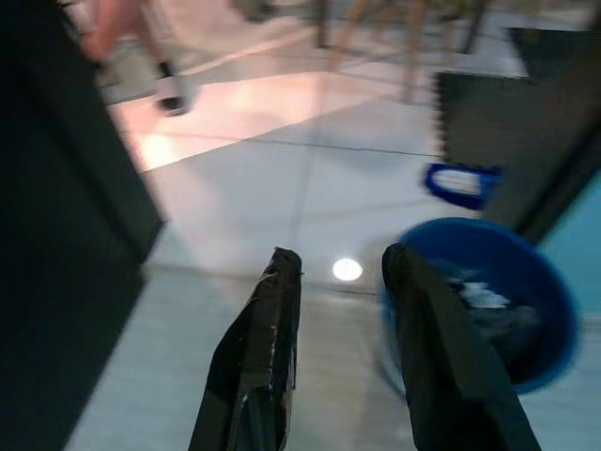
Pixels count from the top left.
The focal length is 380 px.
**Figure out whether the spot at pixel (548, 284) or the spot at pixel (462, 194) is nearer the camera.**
The spot at pixel (548, 284).

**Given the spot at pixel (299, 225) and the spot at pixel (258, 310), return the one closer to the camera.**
The spot at pixel (258, 310).

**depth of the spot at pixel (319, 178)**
~1073mm.

